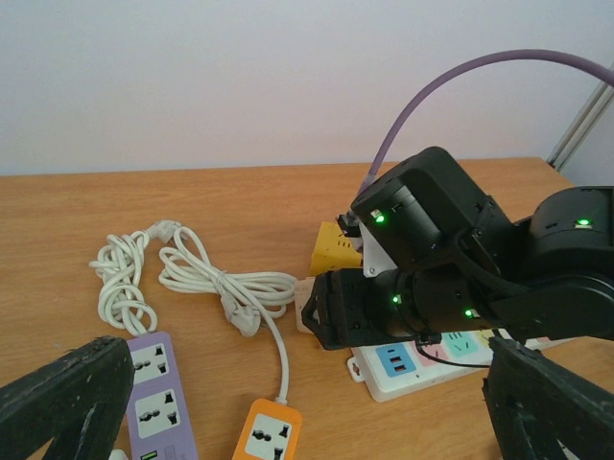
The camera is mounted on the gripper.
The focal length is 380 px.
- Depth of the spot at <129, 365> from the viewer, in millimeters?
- 97 millimeters
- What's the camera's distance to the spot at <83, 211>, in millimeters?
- 534 millimeters
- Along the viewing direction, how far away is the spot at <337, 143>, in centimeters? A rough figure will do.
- 68 centimeters
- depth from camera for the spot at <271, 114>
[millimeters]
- 608 millimeters
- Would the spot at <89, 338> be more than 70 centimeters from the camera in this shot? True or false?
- false
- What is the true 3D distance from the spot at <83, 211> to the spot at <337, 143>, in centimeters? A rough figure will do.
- 42 centimeters
